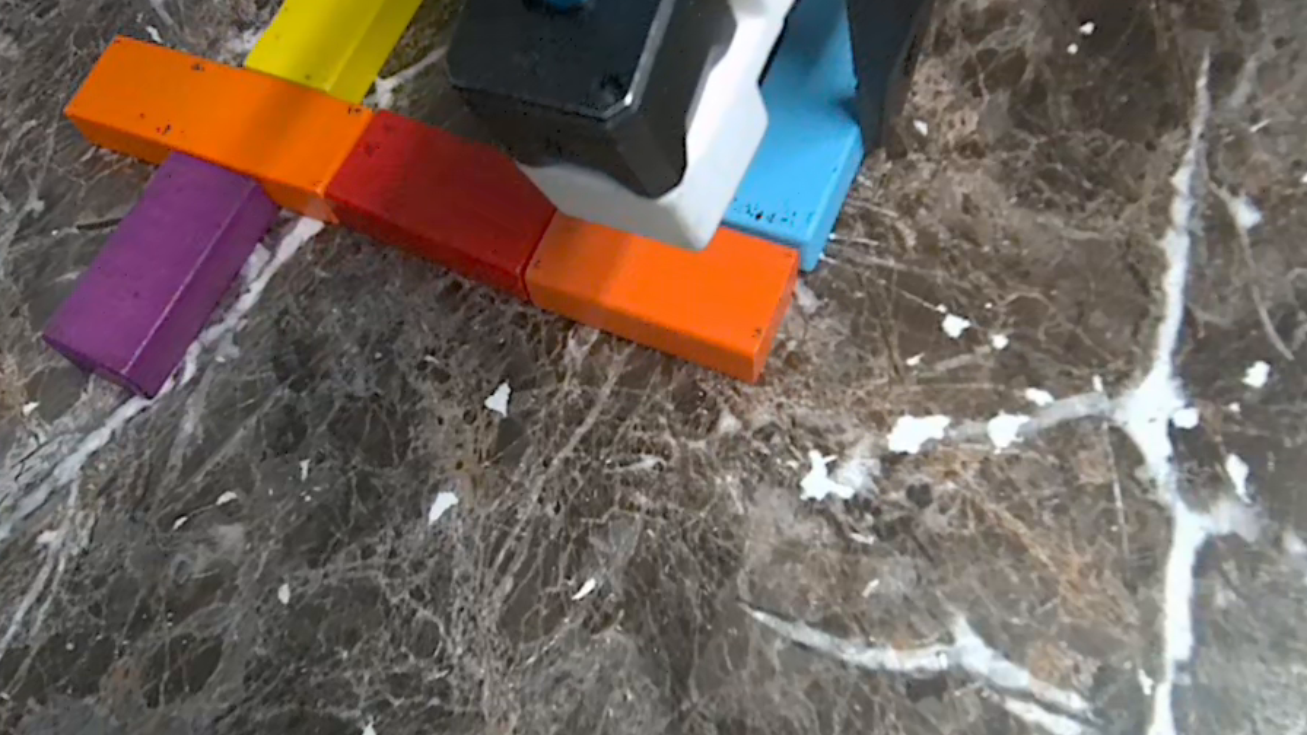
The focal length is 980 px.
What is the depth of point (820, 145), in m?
0.24
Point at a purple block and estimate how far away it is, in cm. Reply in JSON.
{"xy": [130, 318], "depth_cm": 24.7}
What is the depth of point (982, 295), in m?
0.24
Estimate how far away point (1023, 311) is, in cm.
23.4
